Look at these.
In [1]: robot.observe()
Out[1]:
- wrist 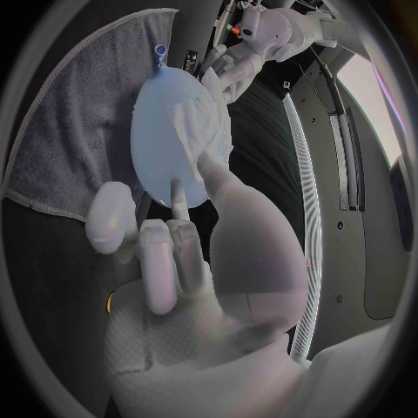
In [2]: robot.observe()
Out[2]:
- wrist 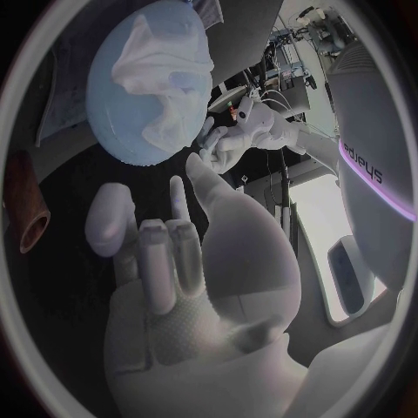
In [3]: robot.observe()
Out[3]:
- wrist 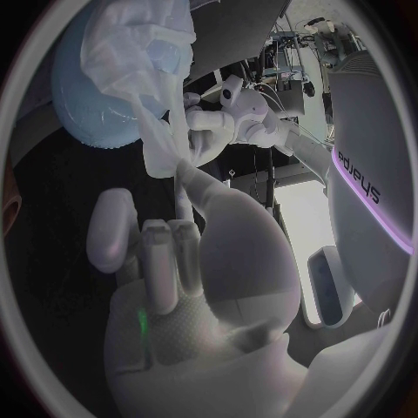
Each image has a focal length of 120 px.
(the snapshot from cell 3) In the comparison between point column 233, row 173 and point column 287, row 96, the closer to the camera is point column 287, row 96.
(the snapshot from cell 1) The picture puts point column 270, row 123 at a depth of 129.9 cm.
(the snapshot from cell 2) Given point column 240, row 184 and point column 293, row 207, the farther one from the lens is point column 240, row 184.
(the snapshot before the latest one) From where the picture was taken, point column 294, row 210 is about 52.5 cm away.
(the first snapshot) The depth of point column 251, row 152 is 103.1 cm.
